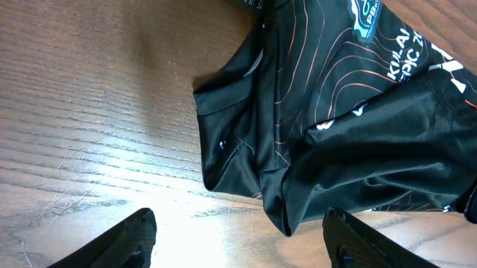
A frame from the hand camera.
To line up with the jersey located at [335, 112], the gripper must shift right.
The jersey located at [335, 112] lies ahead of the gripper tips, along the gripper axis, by 12.5 centimetres.
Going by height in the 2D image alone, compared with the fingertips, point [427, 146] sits higher.
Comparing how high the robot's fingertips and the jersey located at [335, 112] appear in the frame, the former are lower.
